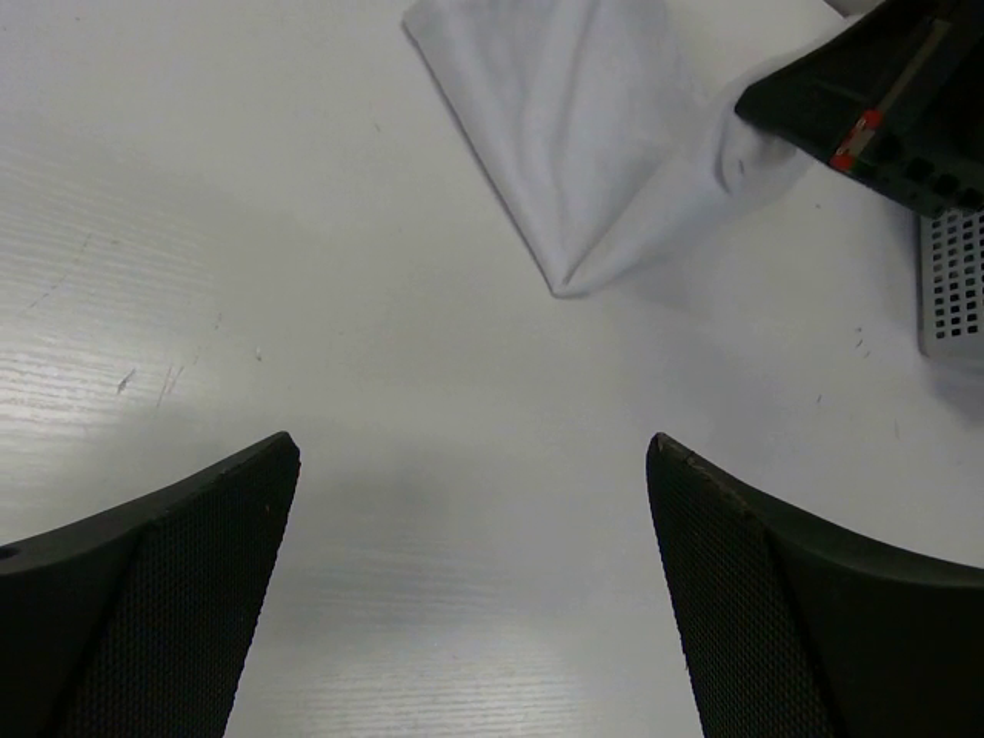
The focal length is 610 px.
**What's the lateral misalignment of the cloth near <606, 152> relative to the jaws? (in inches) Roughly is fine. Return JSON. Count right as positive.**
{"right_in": 3}

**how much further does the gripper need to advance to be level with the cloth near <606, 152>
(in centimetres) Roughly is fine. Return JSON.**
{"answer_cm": 26}

